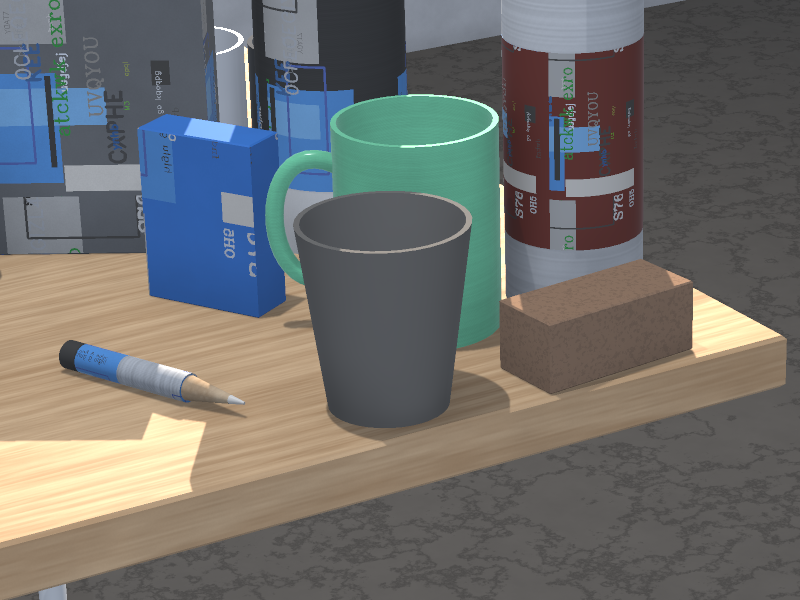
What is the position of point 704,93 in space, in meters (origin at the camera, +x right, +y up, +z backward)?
(0.529, 0.359, -4.540)

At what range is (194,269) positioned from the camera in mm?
1443

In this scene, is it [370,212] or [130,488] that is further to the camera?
[370,212]

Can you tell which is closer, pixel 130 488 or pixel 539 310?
pixel 130 488

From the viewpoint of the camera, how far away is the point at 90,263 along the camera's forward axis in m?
1.517

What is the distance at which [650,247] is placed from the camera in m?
3.860

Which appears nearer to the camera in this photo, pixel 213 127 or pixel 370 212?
pixel 370 212

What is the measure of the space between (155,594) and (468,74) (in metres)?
1.958

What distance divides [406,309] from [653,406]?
16.8 centimetres

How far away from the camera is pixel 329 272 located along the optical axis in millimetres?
1260

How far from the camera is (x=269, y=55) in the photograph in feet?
4.873

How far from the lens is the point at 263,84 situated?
4.918 ft

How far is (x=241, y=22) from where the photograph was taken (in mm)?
4634

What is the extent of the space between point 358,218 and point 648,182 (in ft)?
9.294

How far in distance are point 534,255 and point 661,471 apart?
5.850ft

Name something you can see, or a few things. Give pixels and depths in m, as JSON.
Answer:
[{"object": "box", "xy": [209, 214], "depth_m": 1.424}, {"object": "marker", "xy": [140, 374], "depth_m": 1.337}]

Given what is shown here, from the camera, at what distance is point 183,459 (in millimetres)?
1268

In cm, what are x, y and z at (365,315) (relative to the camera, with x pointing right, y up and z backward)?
(-1.7, -0.7, -126.4)
